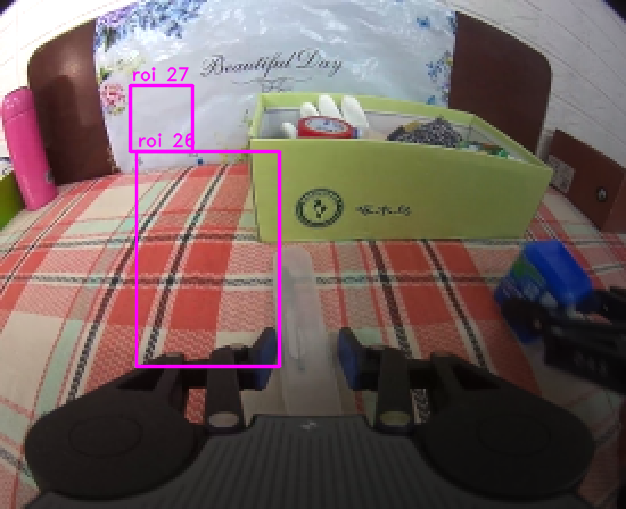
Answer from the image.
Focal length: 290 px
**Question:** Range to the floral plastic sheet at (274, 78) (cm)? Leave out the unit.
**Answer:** 30.5

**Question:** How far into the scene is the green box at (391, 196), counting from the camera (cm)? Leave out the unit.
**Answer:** 20.9

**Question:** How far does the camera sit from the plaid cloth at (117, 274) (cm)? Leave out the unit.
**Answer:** 19.7

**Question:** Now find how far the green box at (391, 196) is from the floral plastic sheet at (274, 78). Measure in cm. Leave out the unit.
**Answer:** 22.9

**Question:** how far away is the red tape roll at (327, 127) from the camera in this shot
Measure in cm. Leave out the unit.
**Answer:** 22.4

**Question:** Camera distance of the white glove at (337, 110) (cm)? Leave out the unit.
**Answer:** 28.5

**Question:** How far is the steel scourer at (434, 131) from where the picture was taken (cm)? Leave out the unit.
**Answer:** 19.7

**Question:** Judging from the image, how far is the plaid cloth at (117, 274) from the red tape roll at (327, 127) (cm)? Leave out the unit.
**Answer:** 20.9

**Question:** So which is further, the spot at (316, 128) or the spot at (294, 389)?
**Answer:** spot at (316, 128)

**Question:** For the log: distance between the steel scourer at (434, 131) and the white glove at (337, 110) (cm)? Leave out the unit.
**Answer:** 12.8

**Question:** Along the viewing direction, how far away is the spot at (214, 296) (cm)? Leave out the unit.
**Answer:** 18.8

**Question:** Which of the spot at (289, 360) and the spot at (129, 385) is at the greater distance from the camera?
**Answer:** spot at (289, 360)

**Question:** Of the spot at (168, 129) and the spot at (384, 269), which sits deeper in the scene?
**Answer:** spot at (168, 129)

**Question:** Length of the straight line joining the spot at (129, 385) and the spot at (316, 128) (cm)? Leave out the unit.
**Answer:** 22.2

